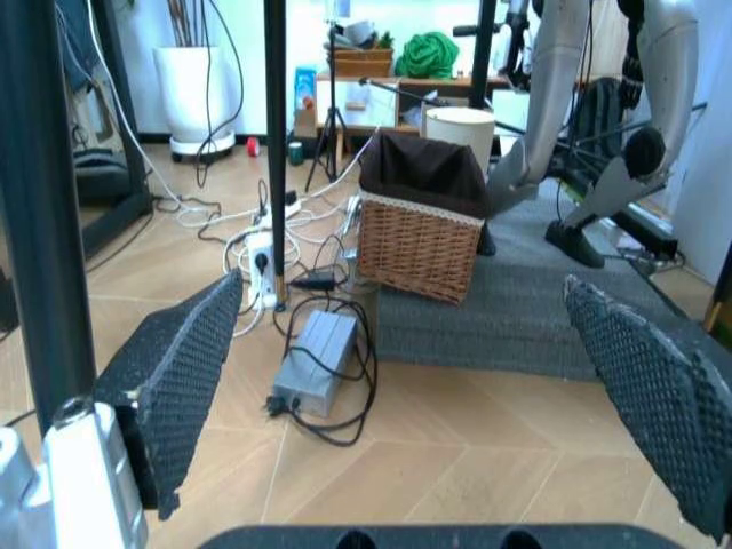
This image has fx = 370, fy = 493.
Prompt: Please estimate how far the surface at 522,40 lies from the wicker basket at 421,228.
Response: 48.9 cm

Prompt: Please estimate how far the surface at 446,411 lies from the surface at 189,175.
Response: 190.2 cm

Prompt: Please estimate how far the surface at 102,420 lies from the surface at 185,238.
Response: 163.3 cm

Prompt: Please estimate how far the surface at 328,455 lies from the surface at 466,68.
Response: 201.2 cm

